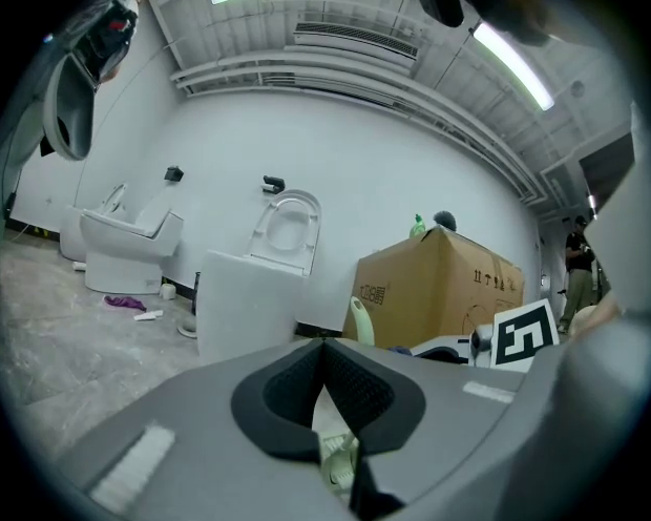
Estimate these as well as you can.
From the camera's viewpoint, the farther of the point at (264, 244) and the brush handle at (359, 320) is the point at (264, 244).
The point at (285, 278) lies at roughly 41.1cm from the camera.
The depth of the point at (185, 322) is 63.8cm.
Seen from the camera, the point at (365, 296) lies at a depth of 81.3cm.
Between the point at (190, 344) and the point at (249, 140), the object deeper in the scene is the point at (249, 140).
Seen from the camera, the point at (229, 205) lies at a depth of 115.7cm.
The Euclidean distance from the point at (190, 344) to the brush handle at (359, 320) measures 76.1cm.
